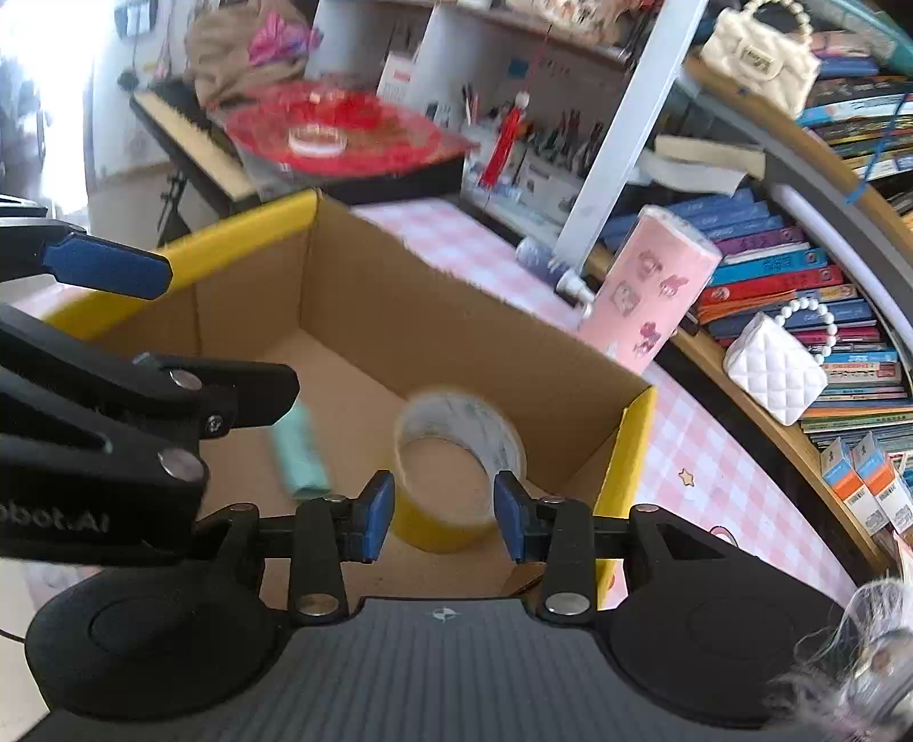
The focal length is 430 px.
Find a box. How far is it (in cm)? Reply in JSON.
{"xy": [296, 282], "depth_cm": 28.3}
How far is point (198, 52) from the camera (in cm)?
66.7
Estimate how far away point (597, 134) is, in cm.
58.9
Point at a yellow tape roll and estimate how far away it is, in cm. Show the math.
Pixel: (457, 418)
Edges: (457, 549), (460, 392)
Size in pixels = √((460 − 457)² + (549 − 392)²) = 157 px
True size ≈ 9.5 cm
Distance from the camera = focal length × true size / size in pixels = 430 × 9.5 / 157 = 26.0 cm
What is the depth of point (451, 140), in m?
0.566
